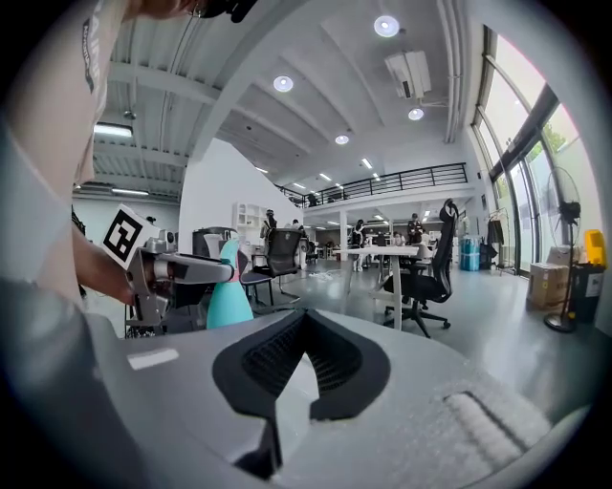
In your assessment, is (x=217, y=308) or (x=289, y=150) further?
(x=289, y=150)

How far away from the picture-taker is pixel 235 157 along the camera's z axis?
344.7cm

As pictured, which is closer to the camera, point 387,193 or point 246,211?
point 246,211

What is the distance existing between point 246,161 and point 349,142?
4.872 m

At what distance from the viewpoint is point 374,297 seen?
37.03 inches

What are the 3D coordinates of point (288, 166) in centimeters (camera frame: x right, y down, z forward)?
(-99.0, -435.6, 798.7)

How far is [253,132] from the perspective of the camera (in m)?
5.222

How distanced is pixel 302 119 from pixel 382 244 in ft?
18.743

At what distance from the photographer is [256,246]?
150.08 inches

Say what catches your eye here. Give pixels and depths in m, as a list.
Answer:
- bottle (229, 302): 0.168 m

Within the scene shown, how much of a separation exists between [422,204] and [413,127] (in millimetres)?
3163

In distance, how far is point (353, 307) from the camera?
5.529 feet

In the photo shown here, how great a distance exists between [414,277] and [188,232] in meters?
3.129

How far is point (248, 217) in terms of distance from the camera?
12.171 ft

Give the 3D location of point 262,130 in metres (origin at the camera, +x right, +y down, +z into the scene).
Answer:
(-1.822, -4.721, 5.217)

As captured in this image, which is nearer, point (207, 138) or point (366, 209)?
point (207, 138)

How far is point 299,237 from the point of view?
1.944m

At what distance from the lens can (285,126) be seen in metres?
5.237
